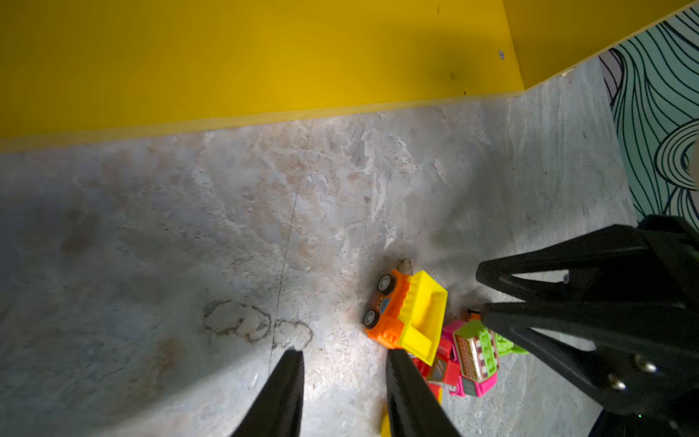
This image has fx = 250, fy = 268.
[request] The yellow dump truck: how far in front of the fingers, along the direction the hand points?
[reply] 1.4 inches.
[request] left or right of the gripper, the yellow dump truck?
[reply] Right.
